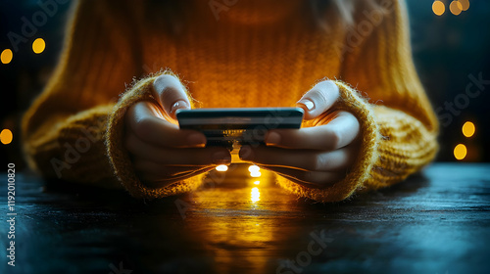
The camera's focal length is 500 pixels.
Distance of the spot at pixel (x=138, y=172) from the lens?
a) 14 in
b) 26 in
=> b
Distance of the smartphone from the lens?
a) 21 in
b) 93 in
c) 10 in
d) 44 in
=> a
Distance of the spot at pixel (x=329, y=136) from the lens?
a) 35 in
b) 23 in
c) 15 in
d) 54 in
=> b
Distance of the spot at pixel (x=130, y=145) from the lens?
a) 11 in
b) 16 in
c) 25 in
=> c
Distance of the spot at pixel (x=262, y=115) from the lens?
a) 13 in
b) 32 in
c) 20 in
=> c
